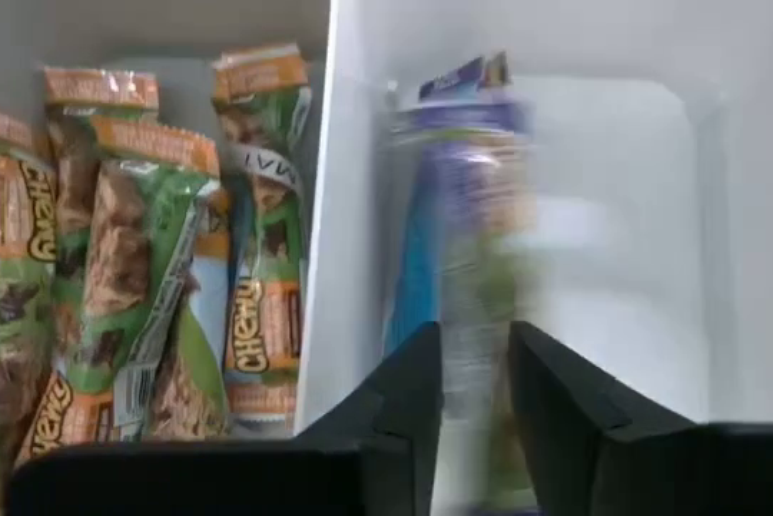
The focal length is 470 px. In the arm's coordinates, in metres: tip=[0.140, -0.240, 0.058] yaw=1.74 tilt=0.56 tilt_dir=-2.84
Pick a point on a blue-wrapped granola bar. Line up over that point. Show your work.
Blue-wrapped granola bar: at (457, 215)
Spot straight below the gripper: (474, 340)
Error right in the picture ~ -0.004 m
Error up in the picture ~ 0.029 m
Picture right, in the arm's axes = (cos(yaw), sin(yaw)) = (cos(1.74), sin(1.74)) = (-0.168, 0.986)
Picture up, in the arm's axes = (-sin(yaw), cos(yaw)) = (-0.986, -0.168)
Move = error right * picture right + error up * picture up = -0.004 * (-0.168, 0.986) + 0.029 * (-0.986, -0.168) = (-0.028, -0.009) m
Goal = tip + move = (0.140, -0.240) + (-0.028, -0.009) = (0.112, -0.249) m
Distance to move = sqrt((-0.028)**2 + (-0.009)**2) = 0.029 m
Lined up before moving (within 0.02 m)? 0.029 >= 0.02, so no
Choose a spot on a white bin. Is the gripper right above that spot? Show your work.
White bin: at (623, 228)
Spot straight below the gripper: (474, 340)
Error right in the picture ~ 0.057 m
Error up in the picture ~ 0.044 m
Picture right, in the arm's axes = (cos(yaw), sin(yaw)) = (cos(1.74), sin(1.74)) = (-0.168, 0.986)
Picture up, in the arm's axes = (-sin(yaw), cos(yaw)) = (-0.986, -0.168)
Move = error right * picture right + error up * picture up = 0.057 * (-0.168, 0.986) + 0.044 * (-0.986, -0.168) = (-0.053, 0.049) m
Goal = tip + move = (0.140, -0.240) + (-0.053, 0.049) = (0.087, -0.191) m
Distance to move = sqrt((-0.053)**2 + 0.049**2) = 0.072 m
Lined up (within 0.02 m)? 0.072 >= 0.02, so no
